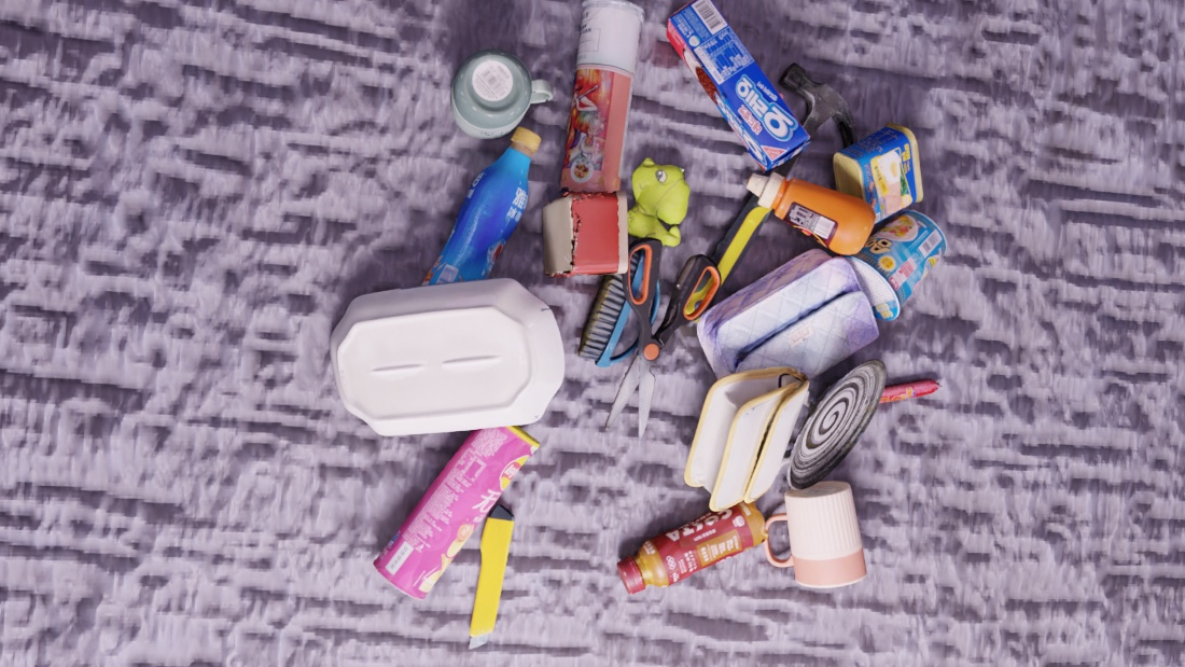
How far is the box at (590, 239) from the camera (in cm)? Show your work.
Edge pixels: (542, 234), (627, 234)
Actual size ≈ 9.1 cm
Size in the image = 627 - 542 = 85 px
Focal length ≈ 990 px
Distance from the camera = focal length * actual size / size in the image = 990 * 9.1 / 85 = 106.0 cm
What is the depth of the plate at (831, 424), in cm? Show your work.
Edge pixels: (878, 360), (791, 488)
Actual size ≈ 17.9 cm
Size in the image = sqrt((878 - 791)^2 + (488 - 360)^2) = 155 px
Distance from the camera = focal length * actual size / size in the image = 990 * 17.9 / 155 = 114.3 cm
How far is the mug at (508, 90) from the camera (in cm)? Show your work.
Edge pixels: (456, 123), (525, 67)
Actual size ≈ 9.6 cm
Size in the image = sqrt((525 - 456)^2 + (123 - 67)^2) = 89 px
Distance from the camera = focal length * actual size / size in the image = 990 * 9.6 / 89 = 106.8 cm
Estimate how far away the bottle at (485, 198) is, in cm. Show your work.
Edge pixels: (528, 128), (451, 283)
Actual size ≈ 19.0 cm
Size in the image = sqrt((528 - 451)^2 + (283 - 128)^2) = 173 px
Distance from the camera = focal length * actual size / size in the image = 990 * 19.0 / 173 = 108.7 cm
